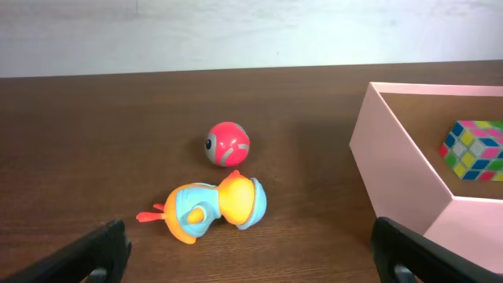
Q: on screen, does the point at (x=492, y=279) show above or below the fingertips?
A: In the image, the point at (x=492, y=279) is below the fingertips.
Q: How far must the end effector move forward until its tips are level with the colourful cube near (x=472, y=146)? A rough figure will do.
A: Around 20 cm forward.
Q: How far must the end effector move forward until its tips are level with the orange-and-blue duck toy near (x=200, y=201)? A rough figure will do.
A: Around 12 cm forward.
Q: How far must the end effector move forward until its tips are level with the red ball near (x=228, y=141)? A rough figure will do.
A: Around 21 cm forward.
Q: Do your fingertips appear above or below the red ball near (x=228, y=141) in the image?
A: In the image, the fingertips are below the red ball near (x=228, y=141).
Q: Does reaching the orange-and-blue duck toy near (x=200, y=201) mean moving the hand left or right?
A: I'd say left.
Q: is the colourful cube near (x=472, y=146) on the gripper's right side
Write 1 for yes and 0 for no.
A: 1
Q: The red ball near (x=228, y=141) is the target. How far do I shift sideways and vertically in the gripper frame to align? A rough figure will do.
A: The gripper should go 3 cm left and 6 cm down.
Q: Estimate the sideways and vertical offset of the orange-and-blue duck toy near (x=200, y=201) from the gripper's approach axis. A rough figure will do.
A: Go 5 cm left and 8 cm down.
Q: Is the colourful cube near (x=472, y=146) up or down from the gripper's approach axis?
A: Move down.
